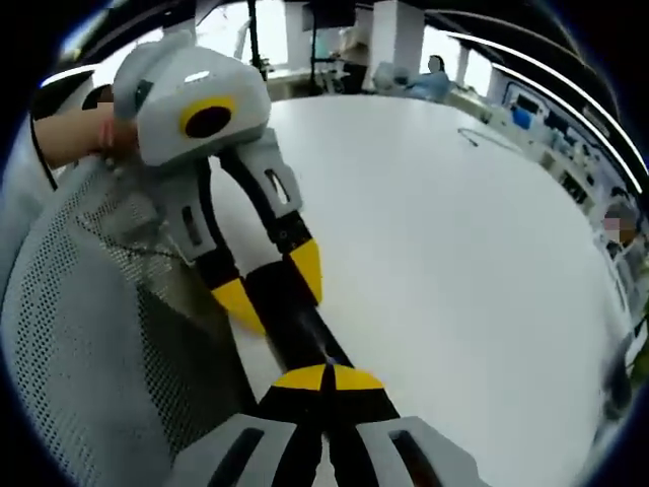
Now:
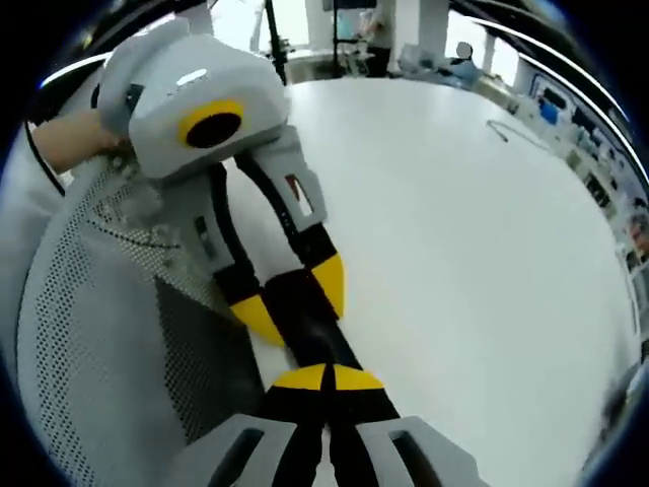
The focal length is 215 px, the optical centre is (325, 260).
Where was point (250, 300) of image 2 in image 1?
[231, 285]
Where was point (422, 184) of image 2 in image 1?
[395, 185]
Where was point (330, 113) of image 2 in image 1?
[307, 125]
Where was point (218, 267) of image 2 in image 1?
[201, 252]
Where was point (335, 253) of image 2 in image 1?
[311, 238]
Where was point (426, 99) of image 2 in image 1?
[400, 111]
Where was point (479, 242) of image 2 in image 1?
[453, 234]
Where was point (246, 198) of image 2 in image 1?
[226, 202]
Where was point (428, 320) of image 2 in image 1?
[409, 305]
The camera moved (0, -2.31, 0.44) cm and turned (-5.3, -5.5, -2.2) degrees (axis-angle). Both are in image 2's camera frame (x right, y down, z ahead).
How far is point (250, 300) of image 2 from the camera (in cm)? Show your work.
Match in image 1: (231, 285)
Lens distortion: too large to triangulate
Estimated depth ≈ 11.6 cm
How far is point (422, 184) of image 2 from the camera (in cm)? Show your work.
Match in image 1: (395, 185)
Lens distortion: too large to triangulate
Estimated depth ≈ 22.7 cm
